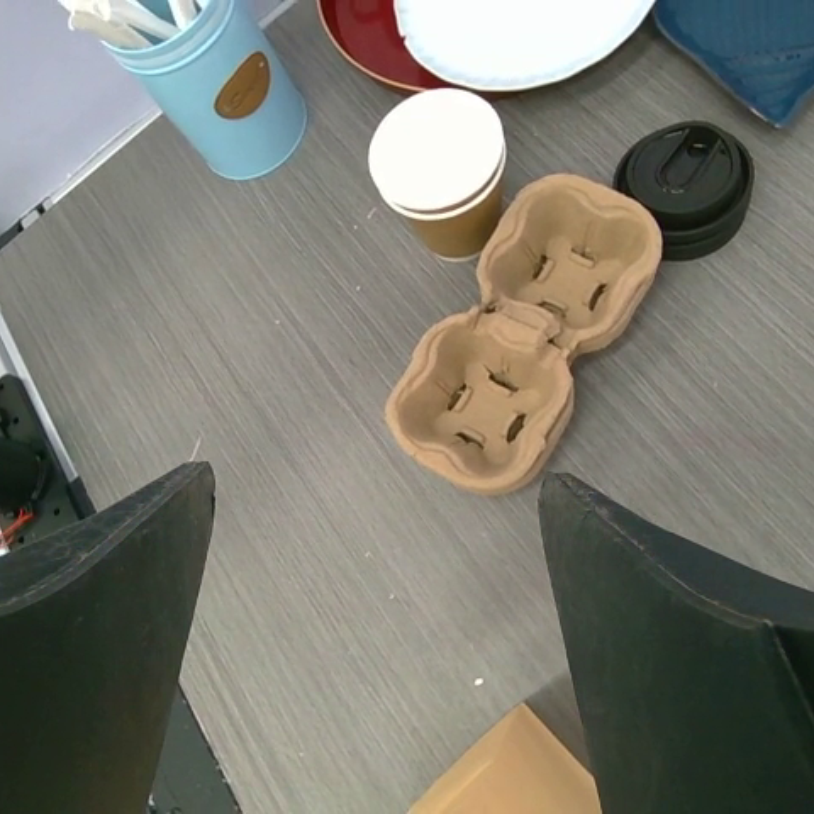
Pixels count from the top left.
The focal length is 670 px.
Listing the blue cup @ (216, 77) and the black lid @ (691, 170) by position from left to right, someone accidentally reversed the order. Which ended up last, the black lid @ (691, 170) or the blue cup @ (216, 77)?
a) the black lid
b) the blue cup
b
If the camera rolled a full turn around its lens axis, which side of the image would the blue cup @ (216, 77) be on, right or left?
a) left
b) right
a
Would a gripper nudging the black lid @ (691, 170) straight to the image's closest side edge push it left or right?
a) left
b) right
b
